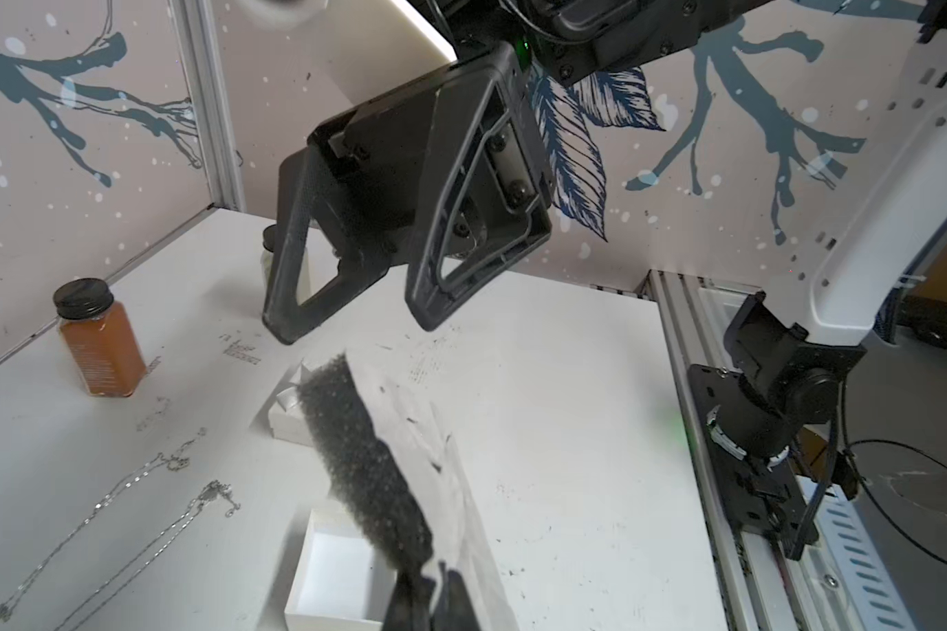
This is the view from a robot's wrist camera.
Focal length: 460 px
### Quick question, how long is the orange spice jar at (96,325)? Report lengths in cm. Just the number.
11.0

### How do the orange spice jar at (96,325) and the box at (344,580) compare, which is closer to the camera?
box

